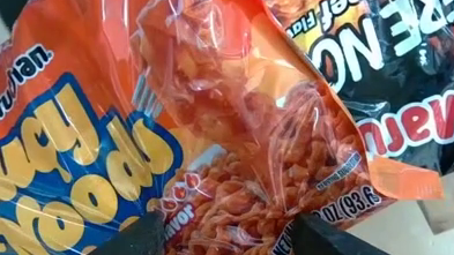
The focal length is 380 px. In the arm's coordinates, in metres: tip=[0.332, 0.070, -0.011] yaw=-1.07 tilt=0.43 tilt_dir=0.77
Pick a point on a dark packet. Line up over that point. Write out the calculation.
Dark packet: pixel (434, 69)
Going straight down, the gripper lands at: (238, 235)
Error right in the image ≈ 0.053 m
Error up in the image ≈ 0.045 m
Image right, in the arm's axes = (cos(yaw), sin(yaw)) = (cos(-1.07), sin(-1.07)) = (0.480, -0.877)
Image up, in the arm's axes = (-sin(yaw), cos(yaw)) = (0.877, 0.480)
Move = error right × image right + error up × image up = 0.053 × (0.480, -0.877) + 0.045 × (0.877, 0.480) = (0.065, -0.025) m
Target = tip + move = (0.332, 0.070) + (0.065, -0.025) = (0.397, 0.045) m
Length of the move = √(0.065² + (-0.025)²) = 0.070 m
Lined up before moving (within 0.02 m)? 0.070 ≥ 0.02, so no
